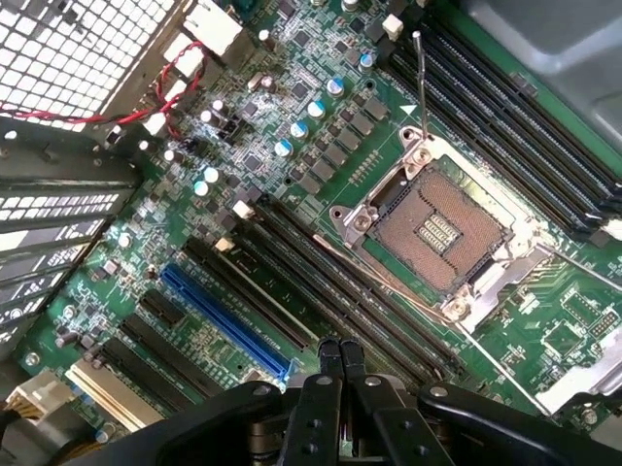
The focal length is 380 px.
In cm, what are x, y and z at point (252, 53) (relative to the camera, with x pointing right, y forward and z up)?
(-3.1, 20.4, 9.9)

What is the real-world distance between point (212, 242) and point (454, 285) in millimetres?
136

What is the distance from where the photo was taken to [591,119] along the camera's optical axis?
0.19 m

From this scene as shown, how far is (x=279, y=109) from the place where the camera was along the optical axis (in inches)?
8.14

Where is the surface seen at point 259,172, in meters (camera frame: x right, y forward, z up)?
(-0.028, 0.212, 0.036)

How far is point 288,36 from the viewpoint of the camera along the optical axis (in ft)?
0.66

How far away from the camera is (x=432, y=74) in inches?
7.65

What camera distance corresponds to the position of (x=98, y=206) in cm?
19.7

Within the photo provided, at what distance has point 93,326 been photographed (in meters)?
0.23

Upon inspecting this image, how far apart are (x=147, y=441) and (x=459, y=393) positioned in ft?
0.25

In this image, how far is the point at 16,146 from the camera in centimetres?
14.7

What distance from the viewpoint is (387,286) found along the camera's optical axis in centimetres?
21.3

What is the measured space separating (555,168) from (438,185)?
0.06 metres

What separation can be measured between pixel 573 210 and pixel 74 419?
31.5 cm

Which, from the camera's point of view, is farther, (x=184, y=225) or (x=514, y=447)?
(x=184, y=225)

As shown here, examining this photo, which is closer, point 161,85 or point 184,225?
point 161,85

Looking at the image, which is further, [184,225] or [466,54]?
[184,225]

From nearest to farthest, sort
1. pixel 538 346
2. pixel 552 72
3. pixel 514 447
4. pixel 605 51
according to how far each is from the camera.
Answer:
pixel 514 447
pixel 605 51
pixel 552 72
pixel 538 346

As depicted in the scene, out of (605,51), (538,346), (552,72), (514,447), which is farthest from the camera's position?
(538,346)

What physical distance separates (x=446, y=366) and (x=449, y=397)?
12.3cm

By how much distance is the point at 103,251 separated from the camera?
0.23 m

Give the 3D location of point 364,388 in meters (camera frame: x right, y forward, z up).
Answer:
(0.015, 0.106, -0.042)

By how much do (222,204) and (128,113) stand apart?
0.07 m
